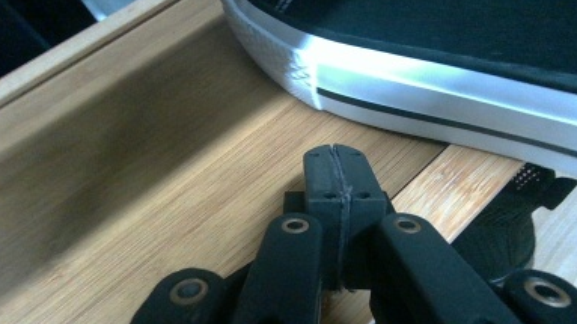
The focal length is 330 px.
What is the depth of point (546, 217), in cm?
26.8
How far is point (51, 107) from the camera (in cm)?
17.0
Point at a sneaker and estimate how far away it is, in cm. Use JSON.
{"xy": [473, 65], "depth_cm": 9.4}
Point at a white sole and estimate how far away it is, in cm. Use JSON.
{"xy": [549, 127], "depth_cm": 9.1}
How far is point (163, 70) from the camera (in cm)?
16.6
